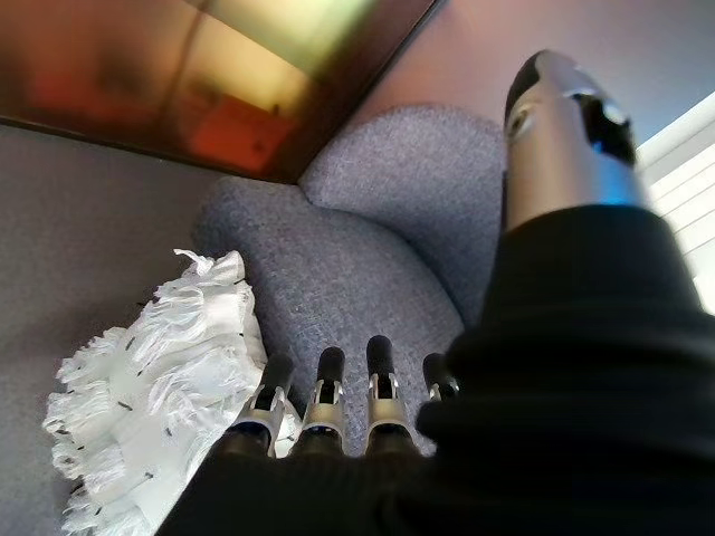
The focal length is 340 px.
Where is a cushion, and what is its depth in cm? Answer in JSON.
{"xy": [168, 380], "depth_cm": 40.6}
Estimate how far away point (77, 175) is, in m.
0.816
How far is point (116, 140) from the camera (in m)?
0.937
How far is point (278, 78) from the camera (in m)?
1.039
